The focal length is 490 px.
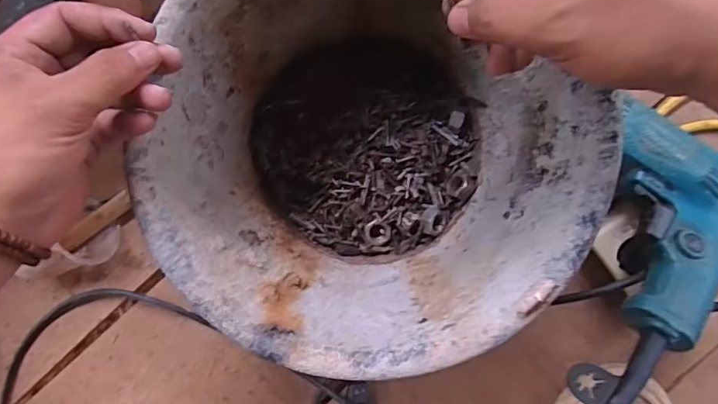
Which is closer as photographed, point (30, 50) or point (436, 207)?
point (30, 50)

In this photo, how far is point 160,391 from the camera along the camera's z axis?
505 millimetres

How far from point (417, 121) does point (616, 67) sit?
25.8 centimetres

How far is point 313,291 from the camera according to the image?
0.363 m

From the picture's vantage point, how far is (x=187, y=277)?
281 millimetres

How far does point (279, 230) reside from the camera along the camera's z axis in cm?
41.8

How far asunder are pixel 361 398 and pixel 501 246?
213 mm

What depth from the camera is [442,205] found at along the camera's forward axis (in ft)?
1.491

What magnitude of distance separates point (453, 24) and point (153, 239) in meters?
0.198

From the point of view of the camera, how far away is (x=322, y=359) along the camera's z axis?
27.8cm

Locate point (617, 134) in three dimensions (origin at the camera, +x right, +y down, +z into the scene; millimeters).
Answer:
(145, -38, 275)

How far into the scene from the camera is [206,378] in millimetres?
503

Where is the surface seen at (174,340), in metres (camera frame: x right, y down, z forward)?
(-0.183, 0.136, 0.500)

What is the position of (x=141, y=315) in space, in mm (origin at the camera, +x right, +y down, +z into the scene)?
(-218, 113, 505)

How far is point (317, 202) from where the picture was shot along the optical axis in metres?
0.454

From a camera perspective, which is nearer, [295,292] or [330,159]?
[295,292]

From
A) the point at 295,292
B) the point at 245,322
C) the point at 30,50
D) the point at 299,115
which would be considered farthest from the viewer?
the point at 299,115

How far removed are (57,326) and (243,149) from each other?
28.2 centimetres

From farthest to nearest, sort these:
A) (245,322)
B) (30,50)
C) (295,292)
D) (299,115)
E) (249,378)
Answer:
1. (249,378)
2. (299,115)
3. (295,292)
4. (245,322)
5. (30,50)

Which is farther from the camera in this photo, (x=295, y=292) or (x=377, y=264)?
(x=377, y=264)

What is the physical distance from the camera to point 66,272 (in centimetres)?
50.2

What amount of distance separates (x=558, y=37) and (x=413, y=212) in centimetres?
26.5

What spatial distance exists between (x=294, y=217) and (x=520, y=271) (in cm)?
22.6
